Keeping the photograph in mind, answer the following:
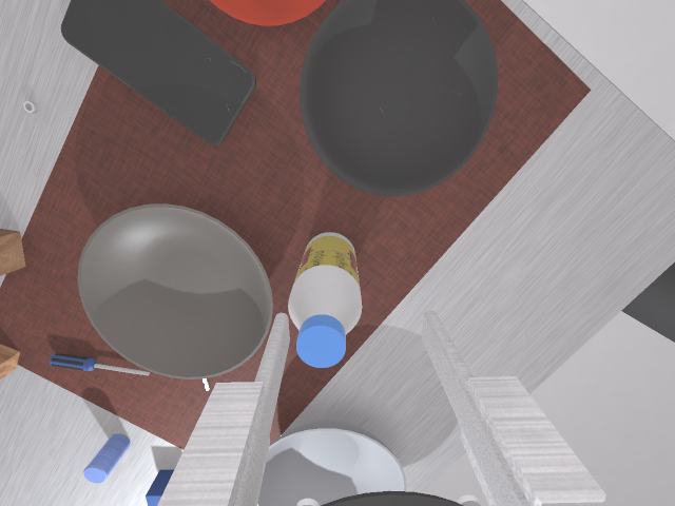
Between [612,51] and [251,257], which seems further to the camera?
[612,51]

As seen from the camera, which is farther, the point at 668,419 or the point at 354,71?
the point at 668,419

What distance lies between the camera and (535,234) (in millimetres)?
341

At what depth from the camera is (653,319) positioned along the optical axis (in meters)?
0.399

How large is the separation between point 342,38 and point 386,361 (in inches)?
13.30

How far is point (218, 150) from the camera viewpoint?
31.8 centimetres

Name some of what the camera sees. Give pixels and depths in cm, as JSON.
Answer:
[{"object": "bowl", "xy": [175, 291], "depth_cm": 36.2}, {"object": "phone", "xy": [162, 61], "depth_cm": 28.7}, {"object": "bottle", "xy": [325, 299], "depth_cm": 21.5}, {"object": "cylinder", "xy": [107, 459], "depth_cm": 40.2}, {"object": "screwdriver", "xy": [85, 364], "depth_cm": 38.4}, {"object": "nut", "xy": [29, 109], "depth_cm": 30.6}]

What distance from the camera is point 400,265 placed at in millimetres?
354

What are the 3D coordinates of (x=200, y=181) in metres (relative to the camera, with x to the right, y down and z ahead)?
(-0.139, -0.072, 0.328)

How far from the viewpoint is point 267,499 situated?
16.30 inches

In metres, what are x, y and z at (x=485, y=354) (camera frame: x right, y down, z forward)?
(0.179, 0.123, 0.389)

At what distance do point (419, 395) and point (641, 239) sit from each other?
0.301m

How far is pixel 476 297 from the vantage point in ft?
1.199

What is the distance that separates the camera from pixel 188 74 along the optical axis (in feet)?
0.950

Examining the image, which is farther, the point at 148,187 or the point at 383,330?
the point at 383,330

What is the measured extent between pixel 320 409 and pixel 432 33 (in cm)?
42.5

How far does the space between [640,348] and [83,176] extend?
187.3cm

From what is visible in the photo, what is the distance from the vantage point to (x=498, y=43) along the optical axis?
0.287m
